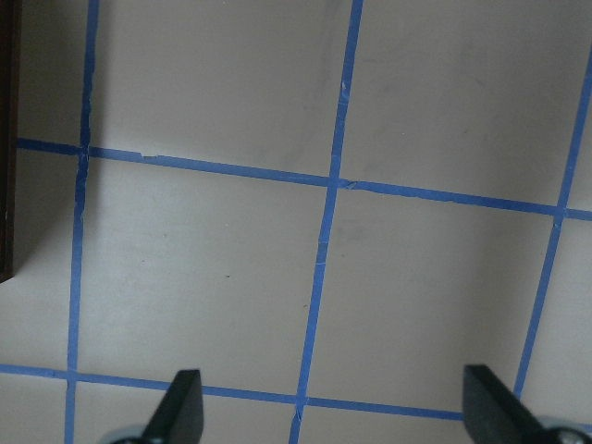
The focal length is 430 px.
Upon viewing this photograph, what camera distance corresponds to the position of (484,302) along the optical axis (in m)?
0.476

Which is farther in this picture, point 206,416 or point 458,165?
point 206,416

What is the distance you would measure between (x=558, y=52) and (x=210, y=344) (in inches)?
18.69

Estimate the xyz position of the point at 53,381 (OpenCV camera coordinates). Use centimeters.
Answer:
(-27.2, 17.7, 47.6)

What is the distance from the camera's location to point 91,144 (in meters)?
0.434

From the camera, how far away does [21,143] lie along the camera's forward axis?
1.412 feet

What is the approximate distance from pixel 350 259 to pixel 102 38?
0.333 meters

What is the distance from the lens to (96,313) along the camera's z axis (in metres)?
0.464

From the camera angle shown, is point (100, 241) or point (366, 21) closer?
point (366, 21)

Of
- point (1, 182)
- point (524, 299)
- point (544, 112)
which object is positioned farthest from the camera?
point (524, 299)

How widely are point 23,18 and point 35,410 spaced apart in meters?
0.416

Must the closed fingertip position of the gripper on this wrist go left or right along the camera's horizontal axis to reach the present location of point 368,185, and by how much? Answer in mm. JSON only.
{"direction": "right", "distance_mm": 62}

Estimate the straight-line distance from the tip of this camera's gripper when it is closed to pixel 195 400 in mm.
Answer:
50

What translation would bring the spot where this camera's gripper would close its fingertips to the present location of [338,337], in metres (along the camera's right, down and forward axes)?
(0.033, 0.070, 0.317)

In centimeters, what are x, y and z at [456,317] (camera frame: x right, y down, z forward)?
(17.6, 10.6, 47.8)

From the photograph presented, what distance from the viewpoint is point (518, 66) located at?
434 millimetres

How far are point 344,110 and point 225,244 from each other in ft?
0.611

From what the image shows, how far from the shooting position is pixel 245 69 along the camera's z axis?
1.401 ft

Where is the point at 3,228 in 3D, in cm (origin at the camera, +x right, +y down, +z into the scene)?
(-29.2, 0.6, 42.5)

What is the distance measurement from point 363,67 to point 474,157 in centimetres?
14.8

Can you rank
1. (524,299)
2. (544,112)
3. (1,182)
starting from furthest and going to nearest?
1. (524,299)
2. (544,112)
3. (1,182)

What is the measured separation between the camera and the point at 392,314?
475mm

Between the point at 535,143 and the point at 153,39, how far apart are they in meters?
0.401

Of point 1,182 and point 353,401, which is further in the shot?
point 353,401

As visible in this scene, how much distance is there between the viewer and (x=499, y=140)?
0.446 m

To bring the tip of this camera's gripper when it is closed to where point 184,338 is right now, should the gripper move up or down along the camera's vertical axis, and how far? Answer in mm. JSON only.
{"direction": "down", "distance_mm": 70}

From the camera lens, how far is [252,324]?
1.549 ft
